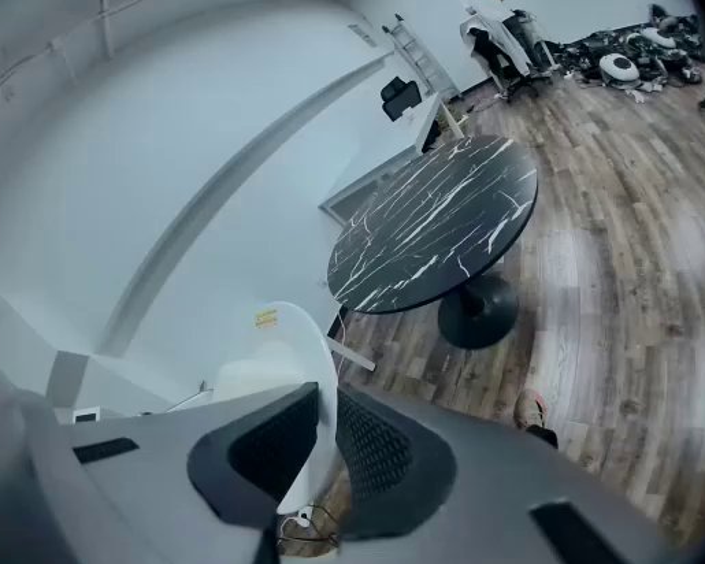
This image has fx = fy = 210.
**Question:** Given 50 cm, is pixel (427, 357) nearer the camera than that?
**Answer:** no

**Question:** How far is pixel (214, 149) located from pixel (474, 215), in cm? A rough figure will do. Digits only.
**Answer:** 156

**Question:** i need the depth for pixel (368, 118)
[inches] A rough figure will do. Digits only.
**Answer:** 82

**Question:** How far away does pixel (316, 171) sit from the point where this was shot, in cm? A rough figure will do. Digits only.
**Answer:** 165

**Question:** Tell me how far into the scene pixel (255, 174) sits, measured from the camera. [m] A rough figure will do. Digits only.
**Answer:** 1.34

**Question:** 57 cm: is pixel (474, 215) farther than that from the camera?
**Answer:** no

